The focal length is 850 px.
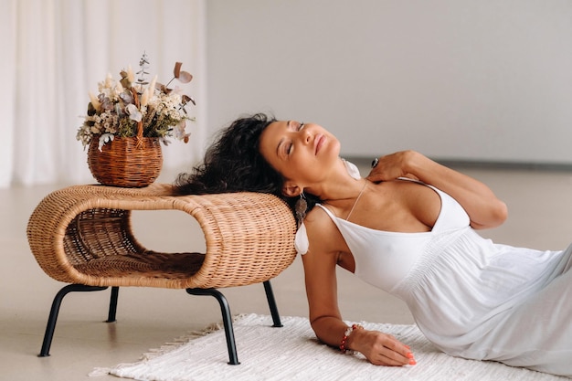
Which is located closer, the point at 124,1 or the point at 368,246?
the point at 368,246

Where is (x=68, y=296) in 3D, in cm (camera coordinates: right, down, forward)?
(-86, 42, 335)

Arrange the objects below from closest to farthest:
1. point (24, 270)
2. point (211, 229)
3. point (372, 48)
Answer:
point (211, 229)
point (24, 270)
point (372, 48)

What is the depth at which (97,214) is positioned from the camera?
2865mm

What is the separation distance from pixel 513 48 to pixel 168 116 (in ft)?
23.3

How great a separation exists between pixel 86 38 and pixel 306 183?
5.44 m

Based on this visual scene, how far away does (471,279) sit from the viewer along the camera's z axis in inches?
93.2

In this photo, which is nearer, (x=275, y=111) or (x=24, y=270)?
(x=24, y=270)

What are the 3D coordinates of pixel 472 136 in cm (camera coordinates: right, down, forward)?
(206, -59, 938)

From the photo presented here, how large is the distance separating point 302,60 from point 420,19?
1.43m

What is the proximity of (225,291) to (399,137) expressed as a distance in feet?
21.0

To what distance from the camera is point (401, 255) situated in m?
2.36

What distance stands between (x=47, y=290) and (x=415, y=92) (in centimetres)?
671

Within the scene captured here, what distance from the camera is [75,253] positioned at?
2.76 meters

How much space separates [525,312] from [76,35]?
19.2ft

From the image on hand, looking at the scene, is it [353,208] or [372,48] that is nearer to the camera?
[353,208]

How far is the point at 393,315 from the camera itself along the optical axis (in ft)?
10.0

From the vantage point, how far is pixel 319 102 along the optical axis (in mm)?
9898

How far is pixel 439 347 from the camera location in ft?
7.90

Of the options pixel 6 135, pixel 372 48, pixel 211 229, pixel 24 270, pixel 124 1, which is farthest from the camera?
pixel 372 48

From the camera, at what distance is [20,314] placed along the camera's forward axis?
3018 millimetres

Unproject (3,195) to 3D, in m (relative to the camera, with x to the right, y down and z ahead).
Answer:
(-2.06, 0.04, 6.18)

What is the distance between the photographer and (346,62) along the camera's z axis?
970 centimetres
